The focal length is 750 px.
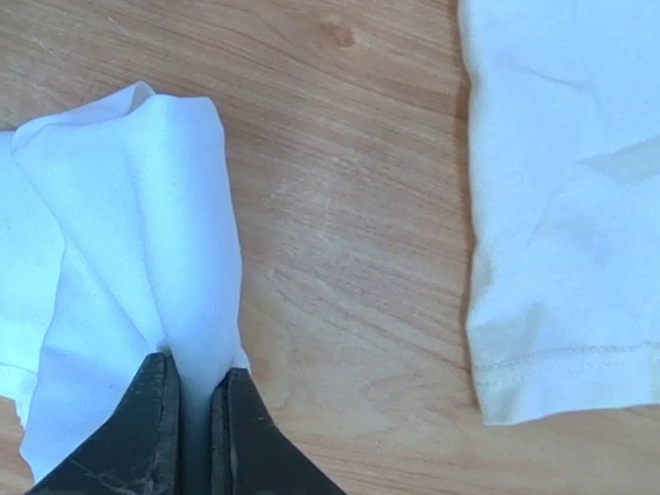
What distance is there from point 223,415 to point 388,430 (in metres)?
0.11

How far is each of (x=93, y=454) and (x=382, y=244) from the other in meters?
0.12

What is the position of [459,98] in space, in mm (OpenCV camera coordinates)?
(32, -38, 203)

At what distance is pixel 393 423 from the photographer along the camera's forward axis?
8.44 inches

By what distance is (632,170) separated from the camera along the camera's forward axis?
0.21 m

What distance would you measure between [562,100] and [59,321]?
134 mm

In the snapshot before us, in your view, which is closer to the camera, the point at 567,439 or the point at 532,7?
the point at 532,7

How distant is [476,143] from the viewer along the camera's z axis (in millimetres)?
196

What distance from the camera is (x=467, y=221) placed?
20.8 cm

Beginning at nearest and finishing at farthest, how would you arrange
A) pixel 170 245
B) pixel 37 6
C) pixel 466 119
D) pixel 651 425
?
pixel 170 245 → pixel 37 6 → pixel 466 119 → pixel 651 425

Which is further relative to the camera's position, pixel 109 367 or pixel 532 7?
pixel 532 7

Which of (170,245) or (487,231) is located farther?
(487,231)

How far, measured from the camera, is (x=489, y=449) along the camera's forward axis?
220 millimetres

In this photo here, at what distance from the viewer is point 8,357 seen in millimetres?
187

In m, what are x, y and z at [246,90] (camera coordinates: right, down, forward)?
(-0.022, -0.040, 0.193)

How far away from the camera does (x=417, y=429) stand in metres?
0.22

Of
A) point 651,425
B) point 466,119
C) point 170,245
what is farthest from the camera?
point 651,425

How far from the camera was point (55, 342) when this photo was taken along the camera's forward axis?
0.16 m

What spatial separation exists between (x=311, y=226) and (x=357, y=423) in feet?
0.19

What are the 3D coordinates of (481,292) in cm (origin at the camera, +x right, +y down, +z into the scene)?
(3.9, 1.2, 20.6)

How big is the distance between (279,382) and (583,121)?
0.10m

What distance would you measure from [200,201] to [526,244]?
96mm

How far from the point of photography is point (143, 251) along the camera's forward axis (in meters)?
0.15
